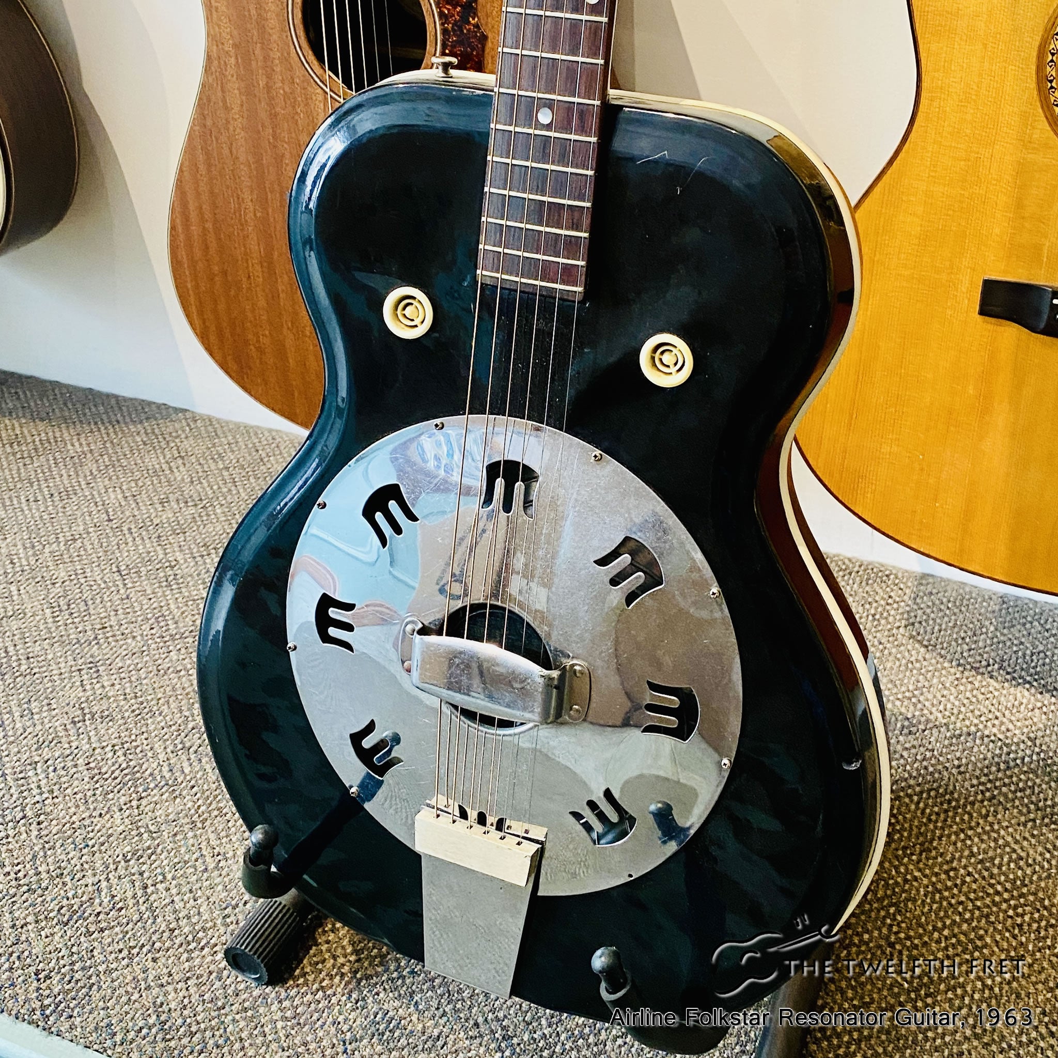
the rubber stand foot at column 267, row 938, width
around 3.7 centimetres
Please estimate the real-world length of the metal hand rest, taking its longest visible dimension.
around 10.9 centimetres
If you measured the fret wire at column 546, row 134 with a tape, what would you get along its longest side?
around 5.5 centimetres
